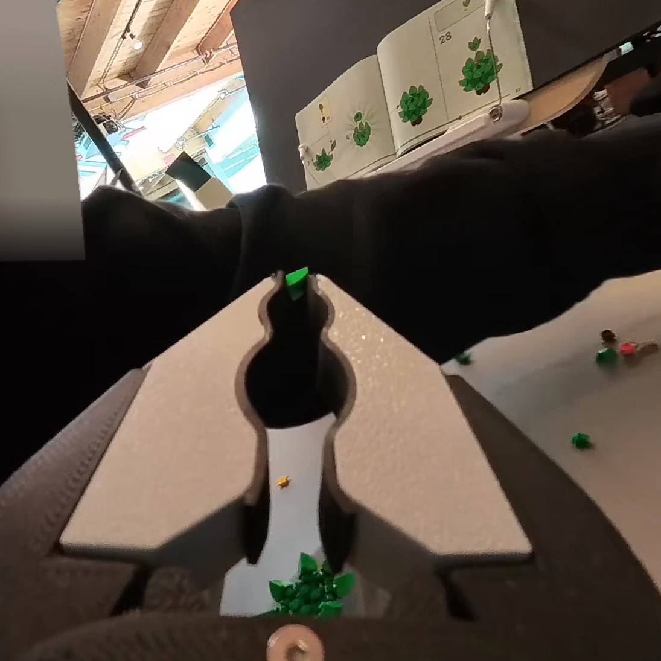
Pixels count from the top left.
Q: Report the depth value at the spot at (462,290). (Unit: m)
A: approximately 0.268m
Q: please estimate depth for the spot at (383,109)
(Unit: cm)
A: approximately 46.7cm
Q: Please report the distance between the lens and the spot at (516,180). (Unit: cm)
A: approximately 26.1cm
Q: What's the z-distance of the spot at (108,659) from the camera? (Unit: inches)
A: approximately 1.9in
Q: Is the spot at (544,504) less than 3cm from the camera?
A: no
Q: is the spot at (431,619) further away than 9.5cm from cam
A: no
